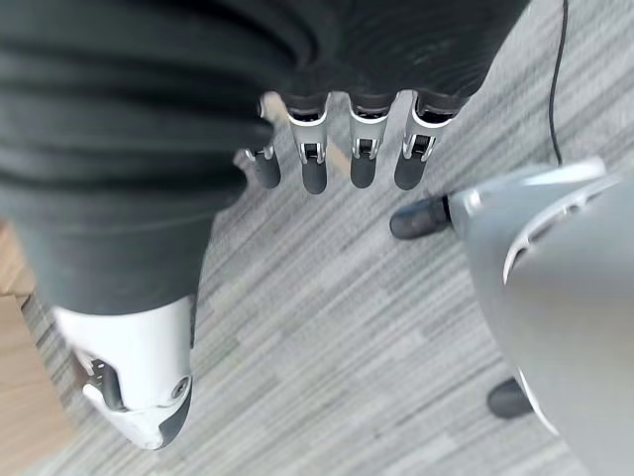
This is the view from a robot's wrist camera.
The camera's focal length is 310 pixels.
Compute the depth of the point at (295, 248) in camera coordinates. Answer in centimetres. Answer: 67.1 cm
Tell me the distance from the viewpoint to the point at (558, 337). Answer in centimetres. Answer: 18.5 cm
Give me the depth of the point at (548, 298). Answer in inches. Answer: 7.6 in
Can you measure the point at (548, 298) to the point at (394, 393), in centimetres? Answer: 51.7 cm
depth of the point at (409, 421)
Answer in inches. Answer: 25.1 in
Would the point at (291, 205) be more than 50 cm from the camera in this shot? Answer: yes
